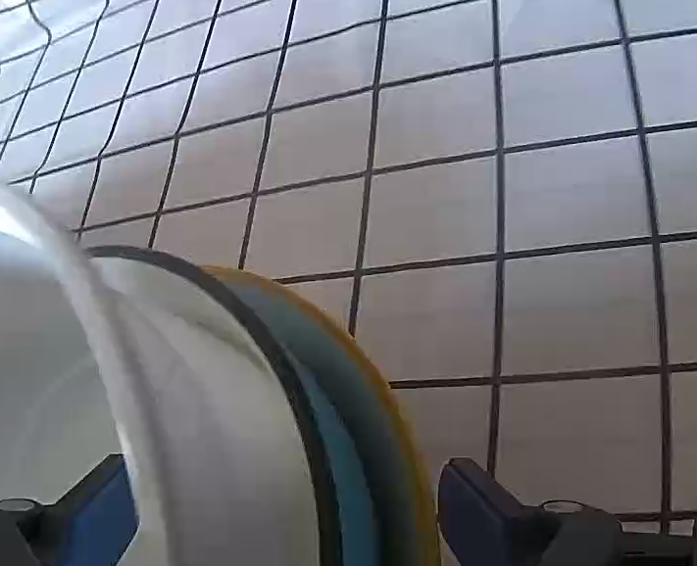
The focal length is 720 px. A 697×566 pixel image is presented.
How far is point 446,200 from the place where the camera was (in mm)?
231

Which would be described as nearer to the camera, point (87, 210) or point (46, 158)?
point (87, 210)

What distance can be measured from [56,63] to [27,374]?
0.304 meters

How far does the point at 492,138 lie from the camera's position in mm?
234

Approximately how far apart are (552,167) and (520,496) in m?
0.101

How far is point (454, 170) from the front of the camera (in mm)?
235

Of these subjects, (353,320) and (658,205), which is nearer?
(658,205)

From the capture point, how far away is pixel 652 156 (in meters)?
0.205

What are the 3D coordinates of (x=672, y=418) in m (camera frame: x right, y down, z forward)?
(0.082, 0.034, 0.170)

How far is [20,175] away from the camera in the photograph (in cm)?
35.7

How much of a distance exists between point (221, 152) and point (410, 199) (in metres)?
0.093

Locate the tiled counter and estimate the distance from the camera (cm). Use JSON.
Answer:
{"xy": [620, 246], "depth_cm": 19.8}

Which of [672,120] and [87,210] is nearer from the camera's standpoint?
[672,120]

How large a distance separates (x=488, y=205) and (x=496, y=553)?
0.466ft

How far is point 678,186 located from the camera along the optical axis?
197 millimetres

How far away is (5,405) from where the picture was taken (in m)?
0.159

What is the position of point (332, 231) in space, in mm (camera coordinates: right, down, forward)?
(-5, -17, 246)

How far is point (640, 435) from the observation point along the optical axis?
0.564 ft
